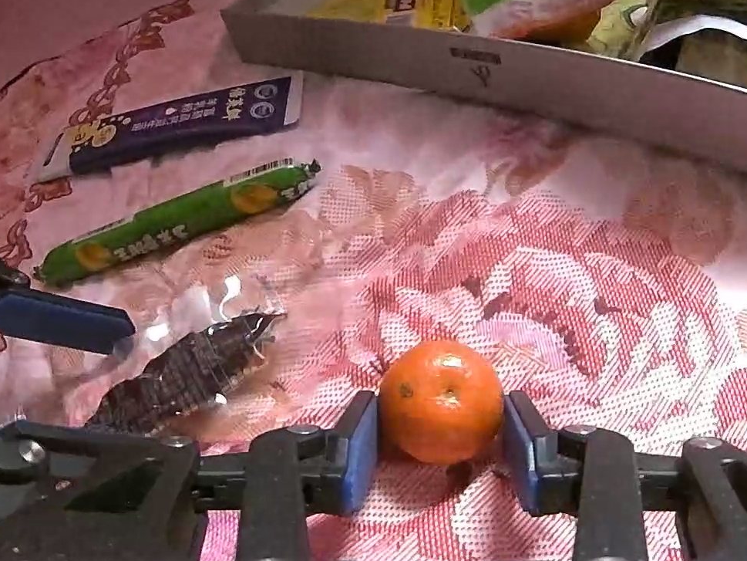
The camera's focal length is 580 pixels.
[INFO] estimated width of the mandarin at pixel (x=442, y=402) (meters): 0.030
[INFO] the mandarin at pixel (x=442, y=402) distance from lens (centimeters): 13.3
